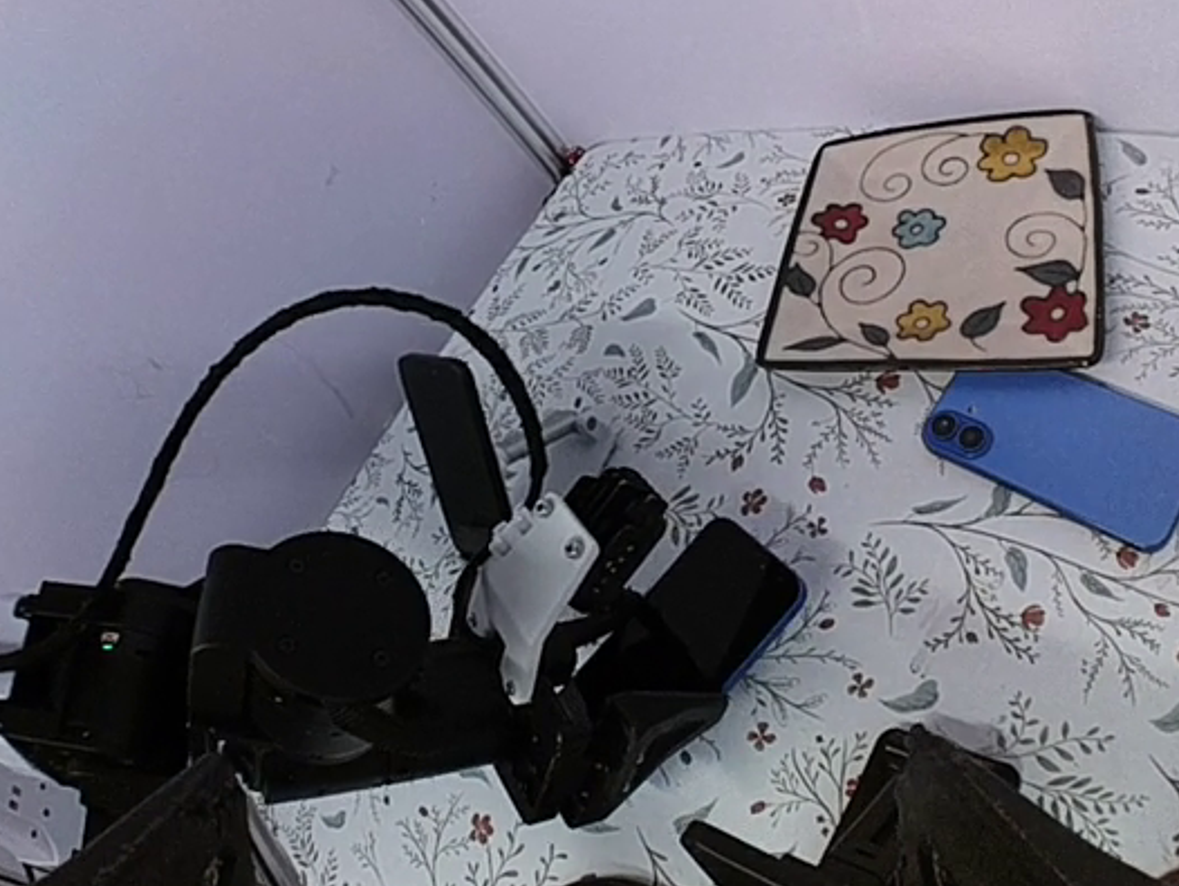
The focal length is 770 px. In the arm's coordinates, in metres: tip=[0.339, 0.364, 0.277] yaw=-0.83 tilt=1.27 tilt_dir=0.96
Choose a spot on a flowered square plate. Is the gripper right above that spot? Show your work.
Flowered square plate: pixel (947, 243)
Going straight down, the gripper lands at: (830, 867)
Gap right in the picture ≈ 0.118 m
Gap up in the picture ≈ 0.339 m
Picture right, in the arm's axes = (cos(yaw), sin(yaw)) = (cos(-0.83), sin(-0.83)) = (0.675, -0.738)
Picture up, in the arm's axes = (-sin(yaw), cos(yaw)) = (0.738, 0.675)
Move = gap right * picture right + gap up * picture up = 0.118 * (0.675, -0.738) + 0.339 * (0.738, 0.675) = (0.330, 0.142) m
Target = tip + move = (0.339, 0.364) + (0.330, 0.142) = (0.669, 0.506) m
Distance to move = sqrt(0.330^2 + 0.142^2) = 0.359 m
Lined up (within 0.02 m)? 0.359 >= 0.02, so no
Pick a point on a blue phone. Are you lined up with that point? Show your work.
Blue phone: pixel (1077, 445)
Going straight down, the gripper lands at: (830, 867)
Gap right in the picture ≈ 0.125 m
Gap up in the picture ≈ 0.175 m
Picture right, in the arm's axes = (cos(yaw), sin(yaw)) = (cos(-0.83), sin(-0.83)) = (0.675, -0.738)
Picture up, in the arm's axes = (-sin(yaw), cos(yaw)) = (0.738, 0.675)
Move = gap right * picture right + gap up * picture up = 0.125 * (0.675, -0.738) + 0.175 * (0.738, 0.675) = (0.214, 0.026) m
Target = tip + move = (0.339, 0.364) + (0.214, 0.026) = (0.553, 0.390) m
Distance to move = sqrt(0.214^2 + 0.026^2) = 0.216 m
Lined up (within 0.02 m)? 0.216 >= 0.02, so no
